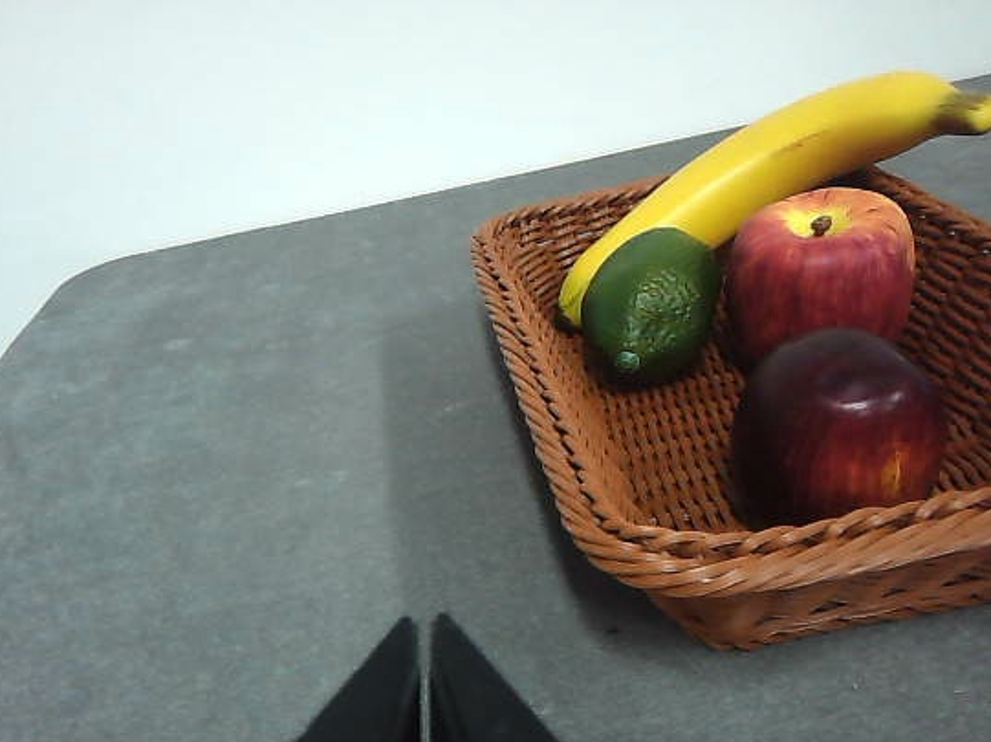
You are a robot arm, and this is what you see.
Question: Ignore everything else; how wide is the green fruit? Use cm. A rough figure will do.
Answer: 5cm.

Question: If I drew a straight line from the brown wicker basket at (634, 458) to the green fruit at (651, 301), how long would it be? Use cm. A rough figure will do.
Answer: 7cm.

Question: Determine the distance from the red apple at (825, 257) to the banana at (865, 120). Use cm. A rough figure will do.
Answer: 10cm.

